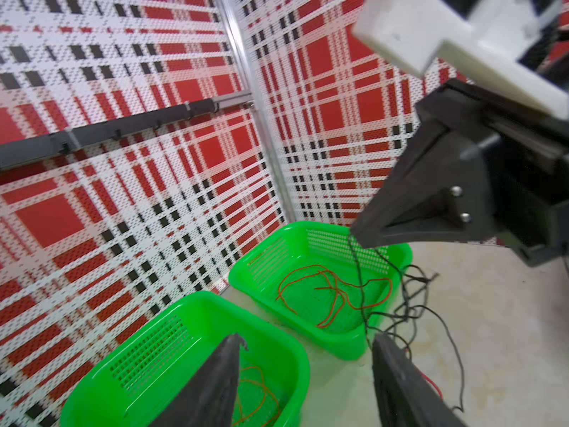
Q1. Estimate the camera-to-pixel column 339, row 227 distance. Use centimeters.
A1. 60.1

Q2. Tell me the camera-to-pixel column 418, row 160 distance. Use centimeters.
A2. 13.1

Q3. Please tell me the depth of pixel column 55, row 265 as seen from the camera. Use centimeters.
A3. 48.0

